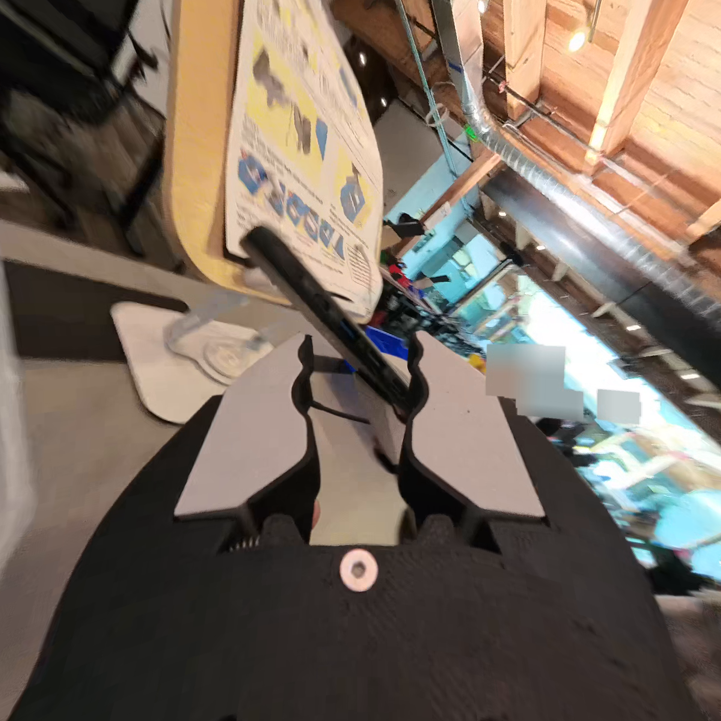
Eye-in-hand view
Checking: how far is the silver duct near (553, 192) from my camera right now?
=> About 3.523 m
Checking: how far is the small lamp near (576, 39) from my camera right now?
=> About 2.663 m
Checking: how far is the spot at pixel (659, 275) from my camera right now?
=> About 3.058 m
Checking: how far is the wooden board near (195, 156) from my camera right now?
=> About 0.201 m
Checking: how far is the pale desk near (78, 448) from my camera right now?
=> About 0.231 m
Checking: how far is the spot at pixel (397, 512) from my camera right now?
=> About 0.470 m
